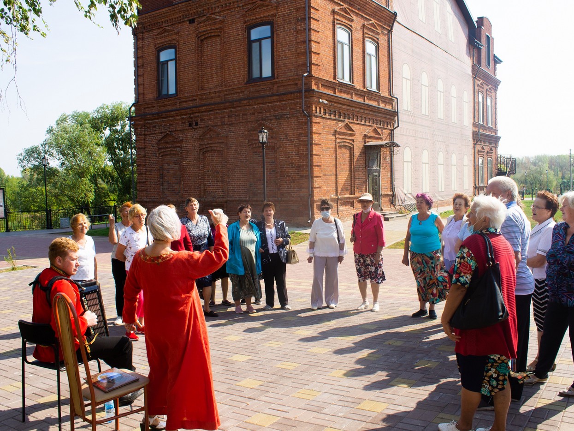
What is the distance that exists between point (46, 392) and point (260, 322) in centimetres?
333

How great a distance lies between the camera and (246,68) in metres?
21.7

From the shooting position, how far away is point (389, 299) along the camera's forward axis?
941 cm

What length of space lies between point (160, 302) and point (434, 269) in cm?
495

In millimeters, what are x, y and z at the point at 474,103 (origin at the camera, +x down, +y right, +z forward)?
(-8380, 13971, 38750)

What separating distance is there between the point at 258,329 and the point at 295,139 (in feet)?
45.8

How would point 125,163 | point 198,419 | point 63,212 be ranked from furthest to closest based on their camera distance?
point 125,163, point 63,212, point 198,419

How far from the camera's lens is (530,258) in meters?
5.22

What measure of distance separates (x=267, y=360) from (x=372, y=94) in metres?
20.1

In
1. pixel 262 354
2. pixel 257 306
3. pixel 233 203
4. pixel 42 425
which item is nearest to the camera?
pixel 42 425

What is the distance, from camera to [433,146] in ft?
103

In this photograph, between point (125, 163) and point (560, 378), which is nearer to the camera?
point (560, 378)

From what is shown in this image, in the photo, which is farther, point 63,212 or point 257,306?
point 63,212

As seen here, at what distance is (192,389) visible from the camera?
149 inches

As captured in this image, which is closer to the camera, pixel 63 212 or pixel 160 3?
pixel 160 3

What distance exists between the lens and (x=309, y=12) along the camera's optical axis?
19893mm

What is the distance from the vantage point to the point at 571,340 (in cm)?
475

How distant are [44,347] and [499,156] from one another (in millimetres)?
46244

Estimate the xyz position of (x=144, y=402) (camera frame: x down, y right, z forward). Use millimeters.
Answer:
(1394, -1059, 3865)

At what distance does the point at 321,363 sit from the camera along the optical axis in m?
5.94

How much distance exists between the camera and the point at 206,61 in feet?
75.4

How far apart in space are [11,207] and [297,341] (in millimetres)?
69610

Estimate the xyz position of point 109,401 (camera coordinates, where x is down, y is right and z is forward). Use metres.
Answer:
(1.42, -1.36, 3.96)
